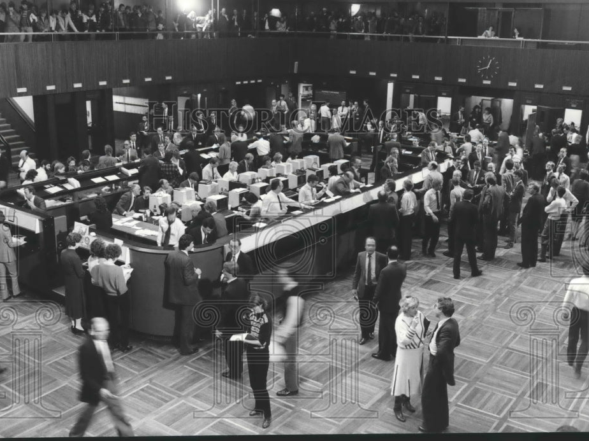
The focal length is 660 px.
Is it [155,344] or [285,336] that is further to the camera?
[155,344]

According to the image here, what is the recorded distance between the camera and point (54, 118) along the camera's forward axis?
55.6ft

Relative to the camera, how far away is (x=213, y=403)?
272 inches

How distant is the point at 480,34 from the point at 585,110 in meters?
4.89

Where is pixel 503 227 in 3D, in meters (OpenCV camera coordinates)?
(3.96, 0.13, 12.50)

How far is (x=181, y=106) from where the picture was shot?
2016 centimetres

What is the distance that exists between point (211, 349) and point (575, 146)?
35.4 ft

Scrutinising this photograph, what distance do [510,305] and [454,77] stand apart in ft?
38.1

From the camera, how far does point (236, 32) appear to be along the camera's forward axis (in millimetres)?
20259

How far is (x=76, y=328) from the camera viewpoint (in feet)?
27.1

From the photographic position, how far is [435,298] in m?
9.57

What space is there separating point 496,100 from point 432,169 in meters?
9.79

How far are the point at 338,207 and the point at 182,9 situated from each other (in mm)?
13320

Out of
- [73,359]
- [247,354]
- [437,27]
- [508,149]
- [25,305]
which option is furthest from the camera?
[437,27]

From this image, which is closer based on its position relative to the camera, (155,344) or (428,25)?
(155,344)

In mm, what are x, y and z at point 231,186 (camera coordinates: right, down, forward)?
(-1151, -619, 12001)

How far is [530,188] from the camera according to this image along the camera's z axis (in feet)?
33.5

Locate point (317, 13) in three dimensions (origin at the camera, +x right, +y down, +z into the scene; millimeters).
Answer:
(795, -7309, 23076)

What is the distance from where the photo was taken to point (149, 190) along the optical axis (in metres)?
10.6

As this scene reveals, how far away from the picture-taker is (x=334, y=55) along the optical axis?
850 inches

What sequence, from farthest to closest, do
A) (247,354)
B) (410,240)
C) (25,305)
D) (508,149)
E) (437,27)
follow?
(437,27), (508,149), (410,240), (25,305), (247,354)

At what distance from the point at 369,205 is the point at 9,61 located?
353 inches

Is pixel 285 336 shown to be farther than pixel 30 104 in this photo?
No
